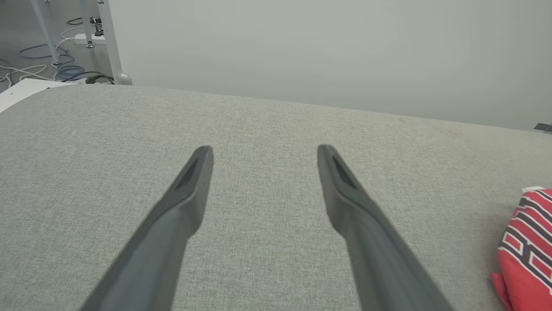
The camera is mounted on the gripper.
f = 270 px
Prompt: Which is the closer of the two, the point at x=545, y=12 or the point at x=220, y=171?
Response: point at x=220, y=171

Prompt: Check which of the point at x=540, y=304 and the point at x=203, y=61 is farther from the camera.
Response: point at x=203, y=61

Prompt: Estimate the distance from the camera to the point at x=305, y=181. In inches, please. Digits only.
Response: 12.0

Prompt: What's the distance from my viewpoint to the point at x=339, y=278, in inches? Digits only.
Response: 9.1

